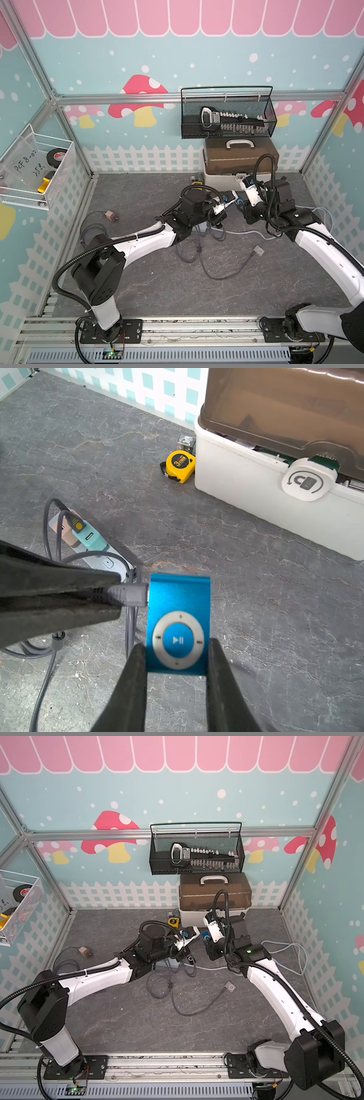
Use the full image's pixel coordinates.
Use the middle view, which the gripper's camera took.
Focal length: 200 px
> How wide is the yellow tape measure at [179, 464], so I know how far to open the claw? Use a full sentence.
The width across the yellow tape measure at [179, 464] works out to 63 mm.
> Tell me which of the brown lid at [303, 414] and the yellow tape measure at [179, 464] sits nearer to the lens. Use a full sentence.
For the brown lid at [303, 414] versus the yellow tape measure at [179, 464], closer to the camera is the brown lid.
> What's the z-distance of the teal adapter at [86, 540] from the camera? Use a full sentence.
Relative to the camera, the teal adapter at [86, 540] sits at a depth of 292 mm.
